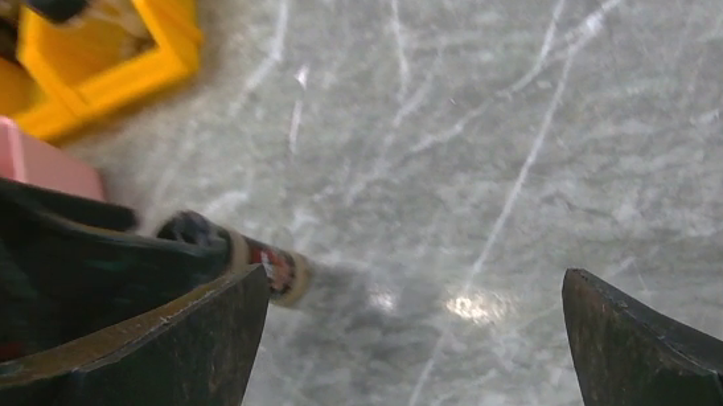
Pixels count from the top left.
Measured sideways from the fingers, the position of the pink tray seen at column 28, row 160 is 308 mm left.
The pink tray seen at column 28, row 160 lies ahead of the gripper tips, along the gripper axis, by 205 mm.
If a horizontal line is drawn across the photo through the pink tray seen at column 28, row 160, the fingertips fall below it.
